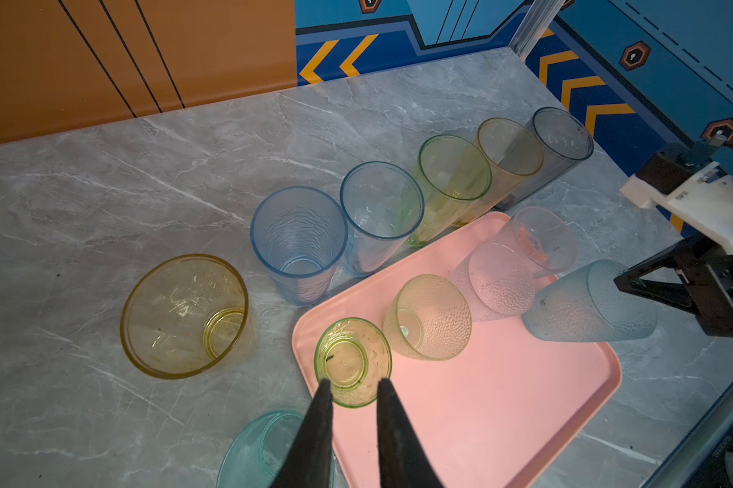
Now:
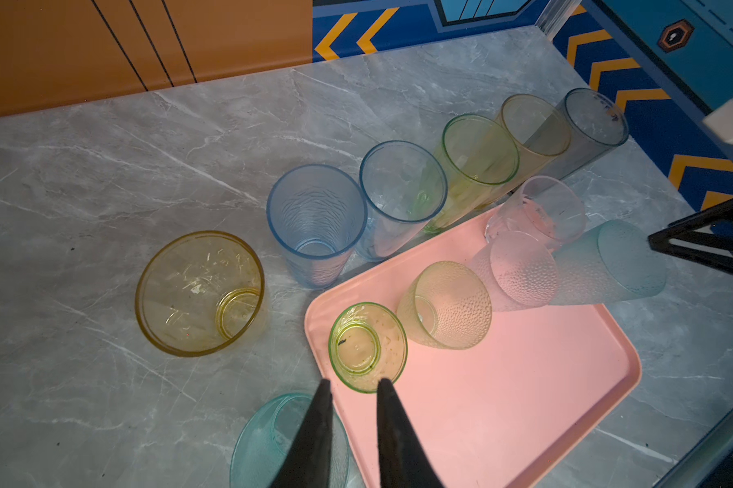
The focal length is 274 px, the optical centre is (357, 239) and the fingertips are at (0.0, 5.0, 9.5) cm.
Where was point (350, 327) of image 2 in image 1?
[337, 343]
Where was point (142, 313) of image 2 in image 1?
[127, 337]
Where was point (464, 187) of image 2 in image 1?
[441, 203]
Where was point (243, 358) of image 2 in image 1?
[232, 378]
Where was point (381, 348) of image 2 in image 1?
[369, 363]
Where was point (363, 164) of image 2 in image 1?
[343, 185]
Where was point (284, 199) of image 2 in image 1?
[268, 220]
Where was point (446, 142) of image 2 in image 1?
[422, 162]
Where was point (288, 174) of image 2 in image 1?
[271, 196]
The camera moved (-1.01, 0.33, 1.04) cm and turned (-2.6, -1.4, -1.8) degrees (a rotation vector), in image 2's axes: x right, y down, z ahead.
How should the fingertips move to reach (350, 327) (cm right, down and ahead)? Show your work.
In image 1: (337, 343)
Lens distortion: small
Corrected for the turn = (337, 343) rotated by (2.6, 1.4, 1.8) degrees = (341, 328)
Parallax in x = 341 - 350 = -9 px, too small to triangulate
Depth by eye ~ 32.4 cm
Right of the camera ~ -0.8 cm
Down from the camera ~ 9.8 cm
From the fingertips = (right, down, depth) - fingertips = (-0.8, 9.8, 32.4) - (0.0, 5.0, 9.5) = (-0.8, 4.8, 22.9) cm
Between the fingers? no
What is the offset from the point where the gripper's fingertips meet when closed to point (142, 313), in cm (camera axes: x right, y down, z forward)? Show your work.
In image 1: (127, 337)
Lens distortion: small
Corrected for the turn = (127, 337) rotated by (2.6, 1.4, 1.8) degrees = (139, 315)
Parallax in x = 139 - 142 = -3 px, too small to triangulate
Depth by eye ~ 18.2 cm
Right of the camera ~ -14.3 cm
Down from the camera ~ 4.6 cm
From the fingertips = (right, down, depth) - fingertips = (-14.3, 4.6, 18.2) - (0.0, 5.0, 9.5) = (-14.3, -0.4, 8.7) cm
Between the fingers? no
